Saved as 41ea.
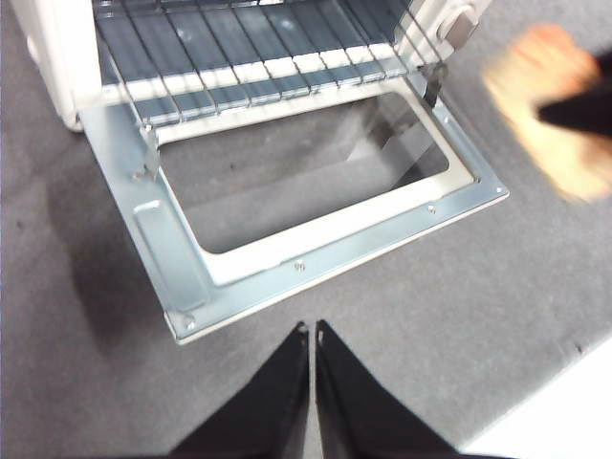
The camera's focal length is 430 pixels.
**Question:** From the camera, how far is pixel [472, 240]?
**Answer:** ~38.8 cm.

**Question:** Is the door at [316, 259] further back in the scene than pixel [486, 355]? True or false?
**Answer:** False.

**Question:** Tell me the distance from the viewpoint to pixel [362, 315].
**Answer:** ~32.0 cm.

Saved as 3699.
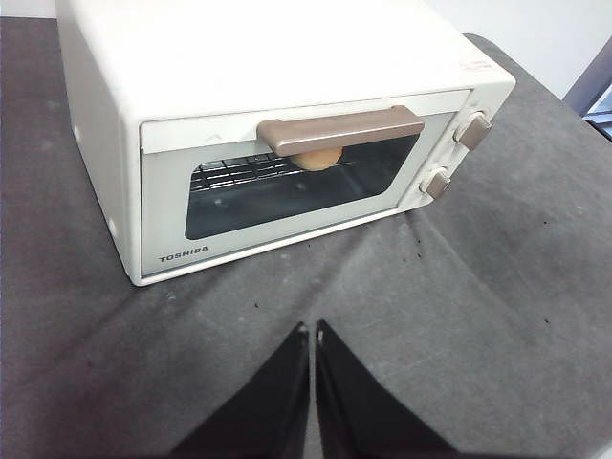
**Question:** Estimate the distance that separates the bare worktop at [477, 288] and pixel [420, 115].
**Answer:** ~24.1 cm.

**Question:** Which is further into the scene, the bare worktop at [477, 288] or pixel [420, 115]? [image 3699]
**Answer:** The bare worktop at [477, 288].

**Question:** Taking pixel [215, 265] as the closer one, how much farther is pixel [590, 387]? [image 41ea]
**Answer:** ~9.9 cm.

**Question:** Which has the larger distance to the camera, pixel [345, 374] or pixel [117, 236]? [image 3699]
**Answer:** Pixel [117, 236].

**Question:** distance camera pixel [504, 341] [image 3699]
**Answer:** ~47.5 cm.

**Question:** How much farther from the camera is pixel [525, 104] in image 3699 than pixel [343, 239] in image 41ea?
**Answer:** 60.1 cm.

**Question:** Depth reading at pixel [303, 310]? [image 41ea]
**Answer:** ~30.6 cm.

